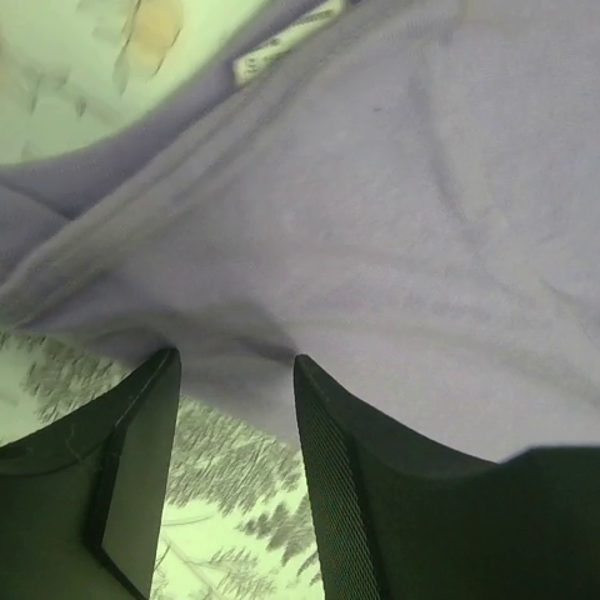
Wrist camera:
To line up with the cloth near (411, 211), the gripper must shift right.
The side-to-side move that centers the gripper on the small white label is 0.2 inches right.
The fingertips would draw even with the cloth near (411, 211) after a forward move of 1.2 inches.
